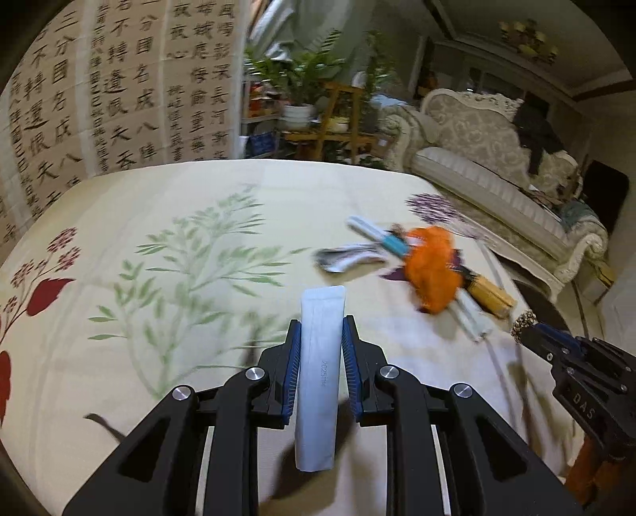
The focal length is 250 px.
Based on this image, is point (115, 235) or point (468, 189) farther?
point (468, 189)

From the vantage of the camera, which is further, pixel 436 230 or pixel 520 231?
pixel 520 231

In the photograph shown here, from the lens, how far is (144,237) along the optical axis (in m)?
0.212

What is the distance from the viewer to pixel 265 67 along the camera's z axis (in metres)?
0.873

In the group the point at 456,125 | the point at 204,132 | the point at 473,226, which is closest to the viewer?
the point at 204,132

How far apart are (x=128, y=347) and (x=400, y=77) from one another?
15.362 ft

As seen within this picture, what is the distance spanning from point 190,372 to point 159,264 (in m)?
0.113

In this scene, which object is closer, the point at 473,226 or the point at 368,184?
the point at 368,184

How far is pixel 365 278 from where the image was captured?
21.4 cm

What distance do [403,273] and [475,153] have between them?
204.7cm

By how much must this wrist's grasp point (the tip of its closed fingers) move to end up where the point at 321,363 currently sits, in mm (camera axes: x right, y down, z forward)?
(1, 11, -22)

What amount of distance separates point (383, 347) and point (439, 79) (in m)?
5.561

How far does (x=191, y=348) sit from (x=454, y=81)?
5.826 metres

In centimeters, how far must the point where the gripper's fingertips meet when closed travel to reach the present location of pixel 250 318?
6.3

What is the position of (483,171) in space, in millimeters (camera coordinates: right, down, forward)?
(1086, -636, 1277)

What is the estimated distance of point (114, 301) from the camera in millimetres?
150

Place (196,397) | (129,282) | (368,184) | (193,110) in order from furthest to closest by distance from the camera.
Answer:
(193,110) → (368,184) → (129,282) → (196,397)

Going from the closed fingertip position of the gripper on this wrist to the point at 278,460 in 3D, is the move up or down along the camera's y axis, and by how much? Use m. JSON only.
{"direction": "down", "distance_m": 0.072}

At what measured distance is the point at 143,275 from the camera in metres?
0.176

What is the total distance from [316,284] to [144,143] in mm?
859

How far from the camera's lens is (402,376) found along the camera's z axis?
0.073 meters

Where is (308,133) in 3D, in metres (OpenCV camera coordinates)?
(-0.063, -0.670, 1.093)

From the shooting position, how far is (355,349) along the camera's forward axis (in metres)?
0.092

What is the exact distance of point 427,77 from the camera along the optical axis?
344.0 cm

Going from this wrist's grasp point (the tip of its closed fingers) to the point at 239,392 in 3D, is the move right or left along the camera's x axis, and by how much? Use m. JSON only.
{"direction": "left", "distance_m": 0.025}

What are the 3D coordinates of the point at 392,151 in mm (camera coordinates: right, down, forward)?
(501, -805, 1509)

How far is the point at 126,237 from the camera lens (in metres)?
0.207
